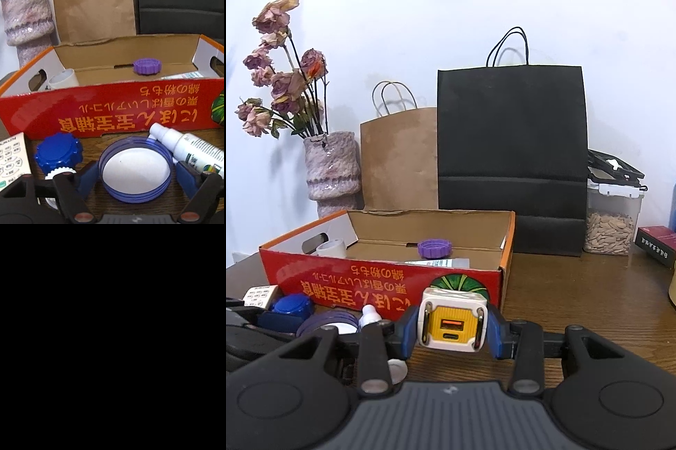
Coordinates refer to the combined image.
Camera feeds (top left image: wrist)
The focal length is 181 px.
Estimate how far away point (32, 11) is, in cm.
30.9
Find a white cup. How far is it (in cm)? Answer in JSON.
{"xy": [65, 79], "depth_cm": 24.1}
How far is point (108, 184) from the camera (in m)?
0.142
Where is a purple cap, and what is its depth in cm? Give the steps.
Pixel: (147, 66)
Edge pixels: (132, 66), (161, 66)
Span in the image = 161 - 132 = 29 px
Physical span ≈ 5.6 cm
Distance from the camera = focal length · physical span / span in the image = 181 · 5.6 / 29 = 35.0 cm
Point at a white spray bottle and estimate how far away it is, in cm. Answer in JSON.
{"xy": [194, 150], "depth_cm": 15.5}
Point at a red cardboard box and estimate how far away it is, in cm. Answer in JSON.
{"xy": [114, 108], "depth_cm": 18.3}
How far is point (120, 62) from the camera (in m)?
0.383
